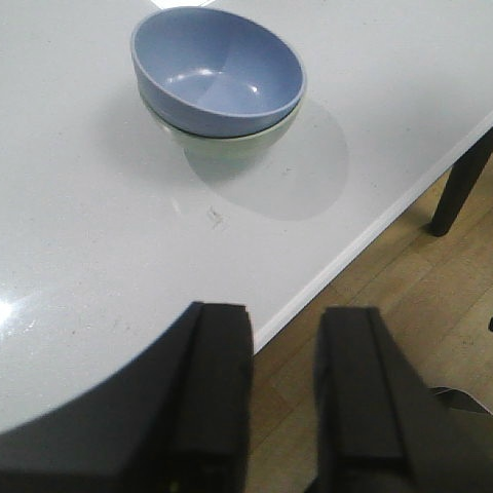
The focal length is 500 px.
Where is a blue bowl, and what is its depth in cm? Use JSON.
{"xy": [218, 74], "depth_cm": 45.1}
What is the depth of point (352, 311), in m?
0.109
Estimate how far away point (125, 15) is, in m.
0.515
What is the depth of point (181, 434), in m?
0.075
